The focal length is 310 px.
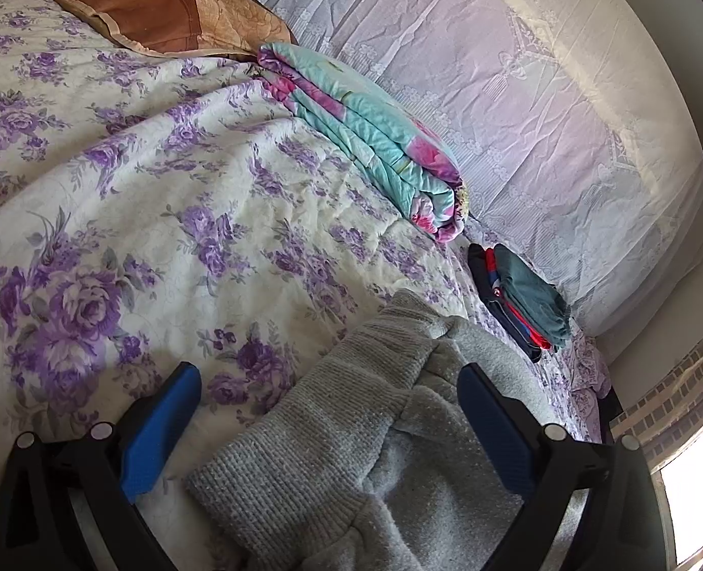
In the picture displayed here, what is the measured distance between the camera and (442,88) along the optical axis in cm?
69.4

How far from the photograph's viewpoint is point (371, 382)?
11.8 centimetres

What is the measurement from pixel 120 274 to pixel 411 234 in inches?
15.30

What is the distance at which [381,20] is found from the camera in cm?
60.3

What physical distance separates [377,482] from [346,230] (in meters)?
0.228

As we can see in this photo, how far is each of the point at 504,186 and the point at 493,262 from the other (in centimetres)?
30.8

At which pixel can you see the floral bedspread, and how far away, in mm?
[77, 201], 88 mm

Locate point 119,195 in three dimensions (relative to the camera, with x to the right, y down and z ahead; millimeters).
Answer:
(-113, -44, 117)

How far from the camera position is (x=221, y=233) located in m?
0.156

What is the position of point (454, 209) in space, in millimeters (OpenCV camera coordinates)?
(164, -120, 468)

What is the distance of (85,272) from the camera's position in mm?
80

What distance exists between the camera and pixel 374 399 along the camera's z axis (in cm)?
11.1

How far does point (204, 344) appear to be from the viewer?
0.364 feet

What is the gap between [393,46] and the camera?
648 mm

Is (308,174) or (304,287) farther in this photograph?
(308,174)

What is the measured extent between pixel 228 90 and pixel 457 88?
0.686m

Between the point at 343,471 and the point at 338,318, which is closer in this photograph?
the point at 343,471

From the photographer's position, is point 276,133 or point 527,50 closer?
point 276,133
